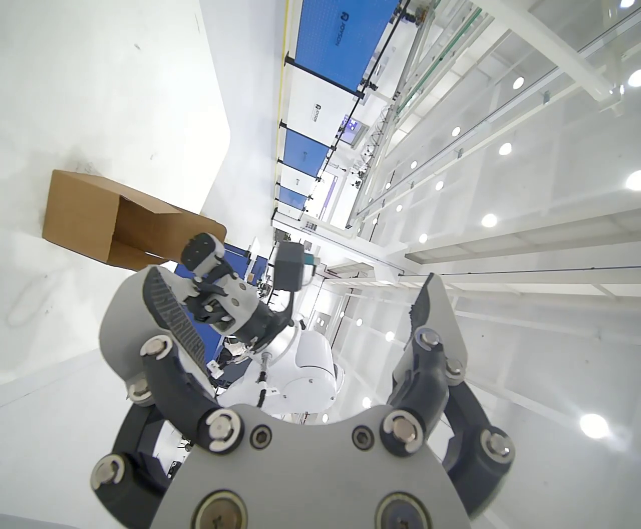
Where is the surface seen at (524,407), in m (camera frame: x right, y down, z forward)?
(3.453, 2.207, 3.629)

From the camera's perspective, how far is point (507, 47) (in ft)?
11.339

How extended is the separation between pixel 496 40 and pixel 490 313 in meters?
4.991

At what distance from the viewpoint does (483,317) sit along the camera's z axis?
16.528 ft

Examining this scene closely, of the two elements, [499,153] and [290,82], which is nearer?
[290,82]

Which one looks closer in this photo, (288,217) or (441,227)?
(441,227)

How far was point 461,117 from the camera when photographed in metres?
4.758

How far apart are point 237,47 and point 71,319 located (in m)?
2.394

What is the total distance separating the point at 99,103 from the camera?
25.6 centimetres

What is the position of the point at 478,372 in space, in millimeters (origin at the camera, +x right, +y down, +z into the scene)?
(3436, 2085, 4783)

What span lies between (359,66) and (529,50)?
2970 millimetres

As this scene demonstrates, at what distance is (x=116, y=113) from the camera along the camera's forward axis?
11.30 inches

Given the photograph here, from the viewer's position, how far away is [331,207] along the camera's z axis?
7.252m

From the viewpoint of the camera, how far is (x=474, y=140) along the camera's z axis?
4.255 metres

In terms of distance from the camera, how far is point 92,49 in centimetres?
21.7

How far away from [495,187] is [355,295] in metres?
4.936

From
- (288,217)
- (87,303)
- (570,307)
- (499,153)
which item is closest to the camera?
(87,303)

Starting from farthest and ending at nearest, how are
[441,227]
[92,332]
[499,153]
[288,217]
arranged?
[288,217]
[441,227]
[499,153]
[92,332]

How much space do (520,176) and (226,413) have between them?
533.2cm

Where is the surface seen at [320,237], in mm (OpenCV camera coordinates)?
(247, -977, 6936)

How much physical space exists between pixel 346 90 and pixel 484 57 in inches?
119.76

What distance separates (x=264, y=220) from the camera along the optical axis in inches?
247.19

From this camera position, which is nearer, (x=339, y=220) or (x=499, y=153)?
(x=499, y=153)
